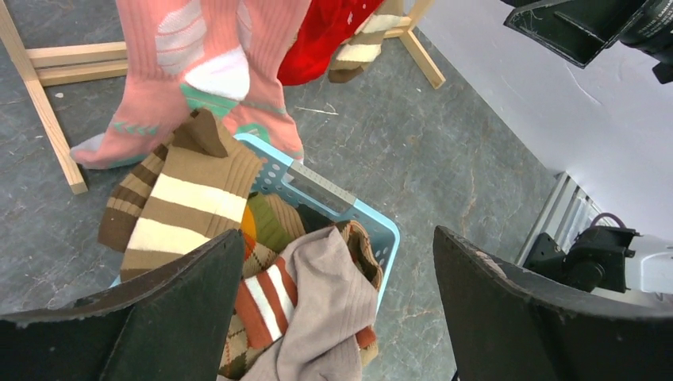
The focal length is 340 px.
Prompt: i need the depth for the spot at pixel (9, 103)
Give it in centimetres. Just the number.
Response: 34.8

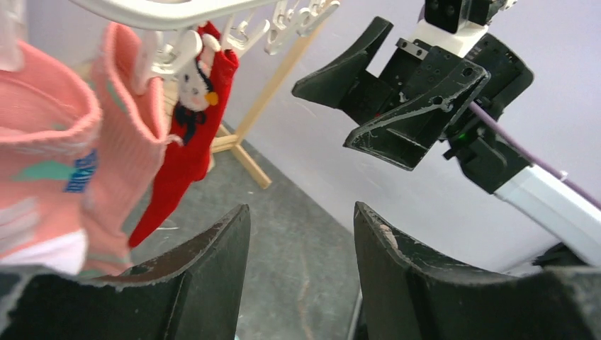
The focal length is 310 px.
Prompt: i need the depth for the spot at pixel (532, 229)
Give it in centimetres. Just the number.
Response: 72.1

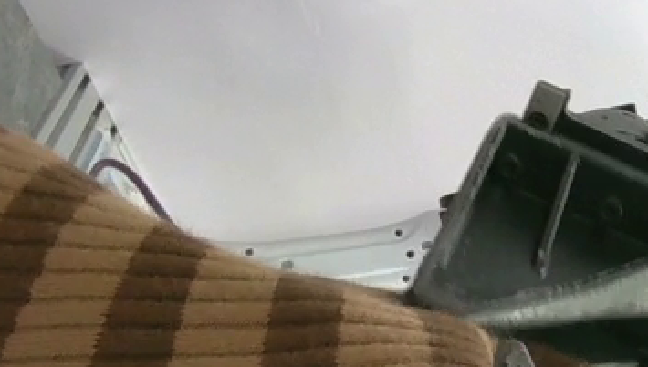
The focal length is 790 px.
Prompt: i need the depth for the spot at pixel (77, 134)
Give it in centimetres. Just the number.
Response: 80.3

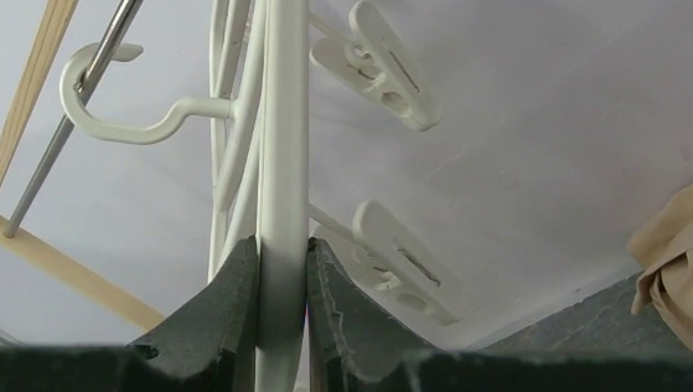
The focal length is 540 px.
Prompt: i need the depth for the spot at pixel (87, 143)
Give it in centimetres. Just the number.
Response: 64.5

